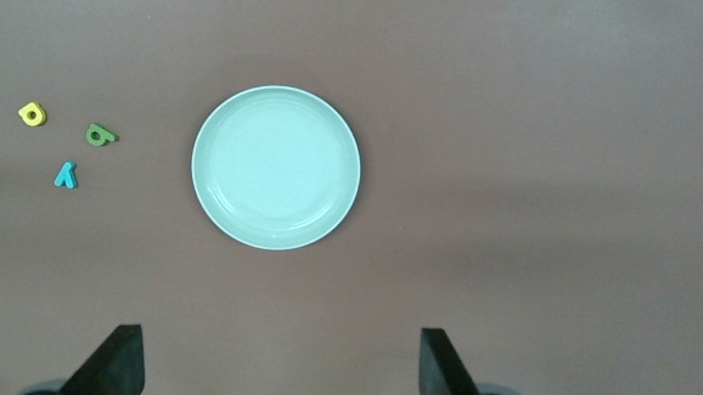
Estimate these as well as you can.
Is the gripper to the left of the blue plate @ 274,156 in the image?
no
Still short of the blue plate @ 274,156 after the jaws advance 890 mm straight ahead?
no
